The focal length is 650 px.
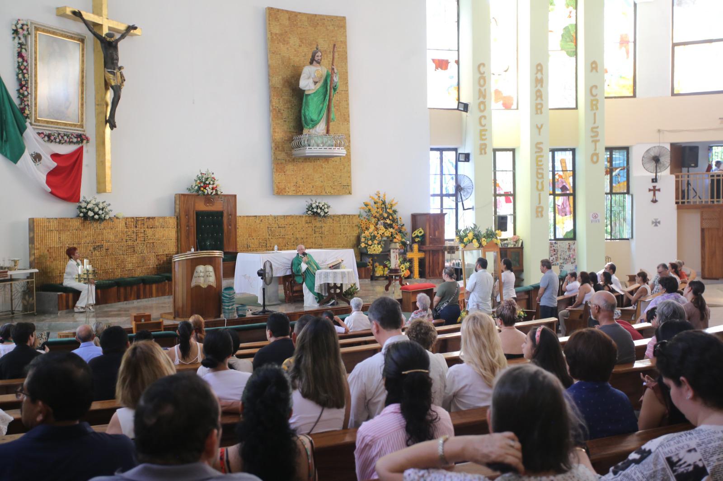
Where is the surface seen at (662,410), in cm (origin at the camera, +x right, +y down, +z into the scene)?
(137, 77, 293)

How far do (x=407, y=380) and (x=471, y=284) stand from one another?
6.60m

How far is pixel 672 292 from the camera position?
22.8 ft

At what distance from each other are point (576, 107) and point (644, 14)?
3164 mm

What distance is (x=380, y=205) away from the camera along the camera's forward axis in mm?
14742

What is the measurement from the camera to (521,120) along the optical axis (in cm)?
1642

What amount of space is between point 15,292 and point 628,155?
1482 centimetres

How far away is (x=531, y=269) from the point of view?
52.3 feet

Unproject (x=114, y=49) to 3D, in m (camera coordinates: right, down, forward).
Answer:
(-4.26, -3.30, 11.14)

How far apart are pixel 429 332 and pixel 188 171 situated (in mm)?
9922

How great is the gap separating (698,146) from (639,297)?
979 cm

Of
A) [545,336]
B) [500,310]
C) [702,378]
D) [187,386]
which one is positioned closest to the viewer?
[187,386]

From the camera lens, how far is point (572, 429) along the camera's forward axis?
5.71 ft

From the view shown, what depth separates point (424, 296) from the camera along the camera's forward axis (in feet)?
23.2

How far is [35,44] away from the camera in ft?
34.6

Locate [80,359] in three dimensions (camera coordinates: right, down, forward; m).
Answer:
(-0.95, 0.40, 2.19)

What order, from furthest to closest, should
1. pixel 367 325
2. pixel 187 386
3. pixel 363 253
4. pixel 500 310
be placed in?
pixel 363 253, pixel 367 325, pixel 500 310, pixel 187 386

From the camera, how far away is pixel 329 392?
3055 millimetres

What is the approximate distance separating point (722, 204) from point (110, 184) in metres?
15.1

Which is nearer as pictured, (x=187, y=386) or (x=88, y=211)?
(x=187, y=386)

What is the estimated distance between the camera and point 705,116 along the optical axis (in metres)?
16.9

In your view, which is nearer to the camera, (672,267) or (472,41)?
(672,267)
